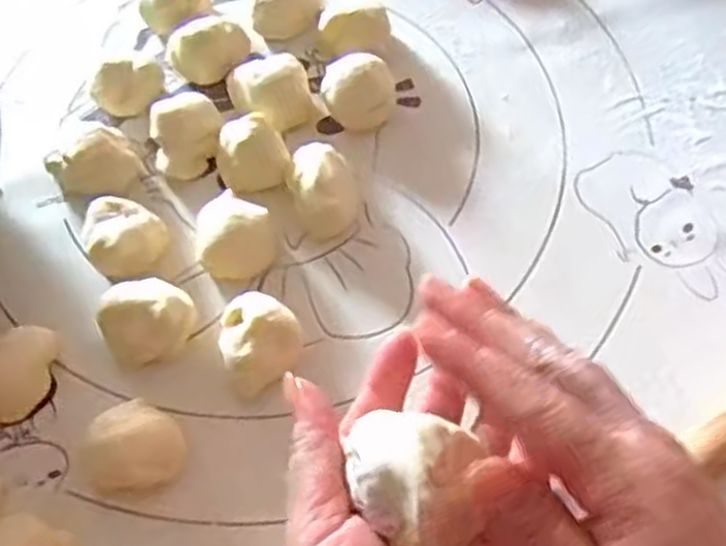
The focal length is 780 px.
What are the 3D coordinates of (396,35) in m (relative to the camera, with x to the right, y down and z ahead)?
(0.021, -0.151, 0.497)

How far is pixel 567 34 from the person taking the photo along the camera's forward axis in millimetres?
492

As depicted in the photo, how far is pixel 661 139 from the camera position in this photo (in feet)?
1.489

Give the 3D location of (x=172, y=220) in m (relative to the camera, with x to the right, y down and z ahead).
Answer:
(-0.107, -0.030, 0.438)

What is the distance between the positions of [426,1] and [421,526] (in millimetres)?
373

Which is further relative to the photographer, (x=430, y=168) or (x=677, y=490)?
(x=430, y=168)

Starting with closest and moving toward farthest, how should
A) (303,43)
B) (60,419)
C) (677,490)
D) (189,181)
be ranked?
(677,490) → (60,419) → (189,181) → (303,43)

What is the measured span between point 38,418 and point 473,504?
0.237 metres

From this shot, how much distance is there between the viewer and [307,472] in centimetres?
25.8

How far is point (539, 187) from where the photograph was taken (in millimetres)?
439

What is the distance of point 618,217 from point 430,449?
9.10 inches

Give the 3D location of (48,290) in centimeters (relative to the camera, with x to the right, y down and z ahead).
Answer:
(-17.2, 1.0, 42.5)

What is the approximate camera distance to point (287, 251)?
1.380 feet

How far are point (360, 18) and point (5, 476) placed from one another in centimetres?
31.5

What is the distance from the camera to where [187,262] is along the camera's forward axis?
1.386 feet

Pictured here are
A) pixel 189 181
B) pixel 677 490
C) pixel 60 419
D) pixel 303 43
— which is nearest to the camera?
pixel 677 490

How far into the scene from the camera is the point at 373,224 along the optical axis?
429 mm

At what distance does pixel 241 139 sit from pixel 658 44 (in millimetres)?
267

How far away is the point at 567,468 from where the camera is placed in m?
0.232

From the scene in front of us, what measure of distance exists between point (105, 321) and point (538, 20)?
325 mm

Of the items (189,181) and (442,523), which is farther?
(189,181)

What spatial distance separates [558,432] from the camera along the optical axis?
0.769ft

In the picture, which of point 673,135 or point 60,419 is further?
point 673,135
